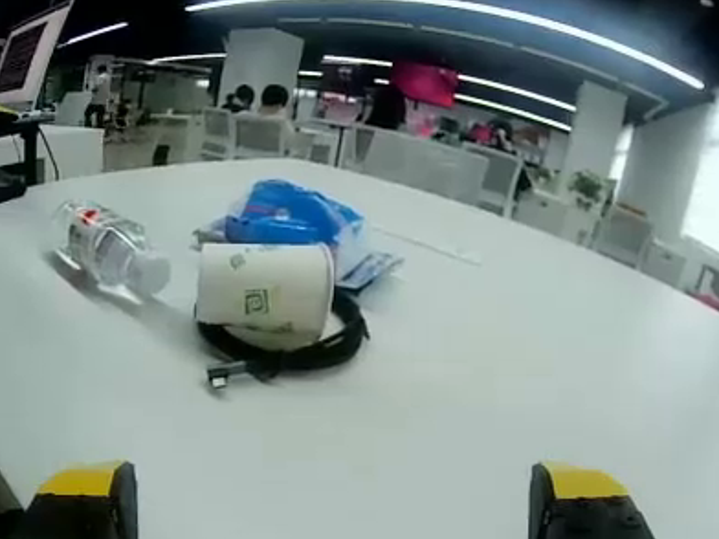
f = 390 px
What's the straight distance from the bag near (294, 220) over to the table near (437, 455)?
=> about 279 mm
What's the straight distance from the cup near (263, 290) over to the bottle near (114, 246)?
=> about 142 mm
What's the straight distance from the spot at (123, 121) over to the spot at (217, 235)?
=> about 5562 mm
What's the straight distance from the spot at (604, 237) over to the spot at (50, 32)?
=> about 3410 mm
What's the straight distance from the spot at (564, 90) over to the spot at (523, 13)?
=> about 1514 mm
i need the depth for the cup near (263, 290)
=> about 241 mm
How much further from the camera does the spot at (50, 32) appear to be than the bottle near (114, 246)?
=> about 315 mm
